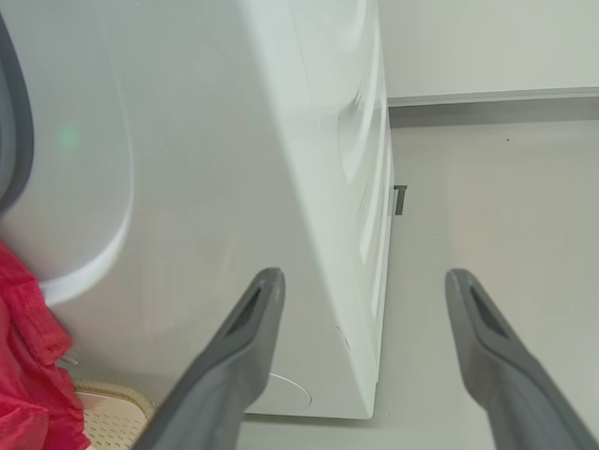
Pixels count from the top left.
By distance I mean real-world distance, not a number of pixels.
the spot at (344, 443) distance from the spot at (164, 156) ... 369 mm.
lens-to-spot at (537, 410) distance ... 64 mm.
the spot at (46, 328) depth (from camera) ... 370 mm.
farther from camera (the spot at (416, 99) vs the spot at (344, 443)) ... The spot at (416, 99).
distance camera to the spot at (164, 156) ... 233 mm.
the spot at (32, 77) depth ... 244 mm.
depth at the spot at (299, 234) ... 252 mm.
distance the spot at (32, 77) to the spot at (299, 234) ... 164 mm.
